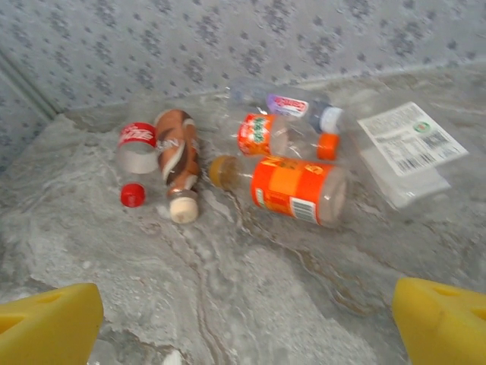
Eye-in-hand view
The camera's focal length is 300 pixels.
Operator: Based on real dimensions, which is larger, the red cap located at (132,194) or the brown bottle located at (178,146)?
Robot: The brown bottle.
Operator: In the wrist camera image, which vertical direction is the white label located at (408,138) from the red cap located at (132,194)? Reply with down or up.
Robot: Up.
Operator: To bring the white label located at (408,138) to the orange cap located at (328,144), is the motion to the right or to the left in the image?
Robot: Left.
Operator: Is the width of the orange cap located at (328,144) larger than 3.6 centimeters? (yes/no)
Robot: No.
